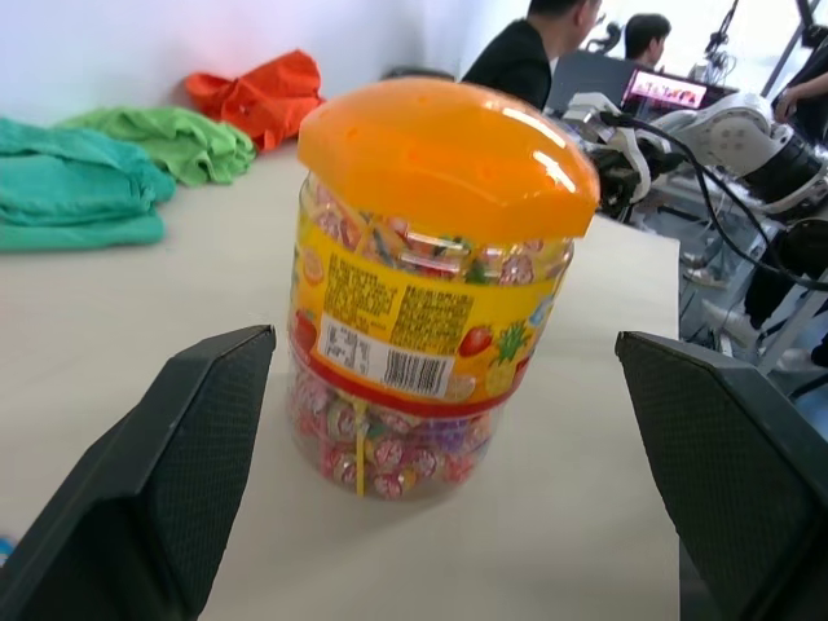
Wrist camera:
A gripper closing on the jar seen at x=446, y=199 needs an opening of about 11 cm.
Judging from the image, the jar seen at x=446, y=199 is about 20 cm long.
